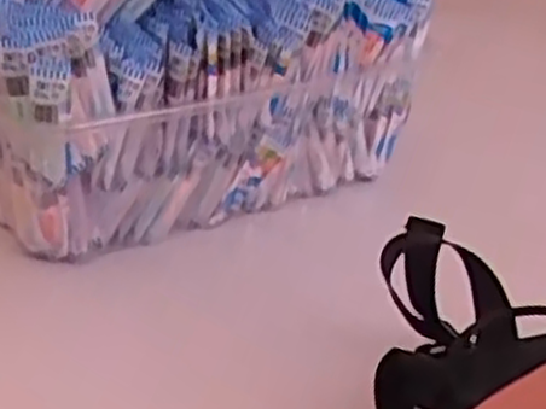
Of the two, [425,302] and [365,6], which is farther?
[365,6]

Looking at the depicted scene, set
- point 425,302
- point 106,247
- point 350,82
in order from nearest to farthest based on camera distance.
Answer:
point 425,302 < point 106,247 < point 350,82

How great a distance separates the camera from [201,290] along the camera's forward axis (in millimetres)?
794

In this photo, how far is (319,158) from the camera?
0.841 meters

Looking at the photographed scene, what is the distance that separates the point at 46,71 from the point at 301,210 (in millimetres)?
313

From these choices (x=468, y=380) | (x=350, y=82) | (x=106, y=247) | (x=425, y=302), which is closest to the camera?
(x=468, y=380)

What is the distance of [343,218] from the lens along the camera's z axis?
0.876 metres

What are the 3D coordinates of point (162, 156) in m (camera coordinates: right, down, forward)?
(-0.087, -0.038, 0.713)

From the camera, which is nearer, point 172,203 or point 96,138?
point 96,138

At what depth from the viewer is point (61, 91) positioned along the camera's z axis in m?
0.613

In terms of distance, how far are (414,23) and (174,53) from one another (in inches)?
9.86

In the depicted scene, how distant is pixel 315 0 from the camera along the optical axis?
2.395 ft

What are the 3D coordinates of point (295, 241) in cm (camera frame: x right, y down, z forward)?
(2.0, 3.4, 83.8)

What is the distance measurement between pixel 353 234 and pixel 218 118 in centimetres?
22.2

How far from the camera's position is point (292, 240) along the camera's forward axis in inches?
32.93

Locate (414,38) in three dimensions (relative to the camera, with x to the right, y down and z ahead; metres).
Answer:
(0.130, -0.153, 0.835)

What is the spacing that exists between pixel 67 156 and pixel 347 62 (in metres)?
0.271

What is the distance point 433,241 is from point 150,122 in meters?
0.236

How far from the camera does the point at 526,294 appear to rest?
1793mm

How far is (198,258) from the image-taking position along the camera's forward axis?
77.6 cm

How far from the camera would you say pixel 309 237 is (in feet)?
2.789

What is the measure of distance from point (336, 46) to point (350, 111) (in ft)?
0.257

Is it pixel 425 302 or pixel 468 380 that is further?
pixel 425 302
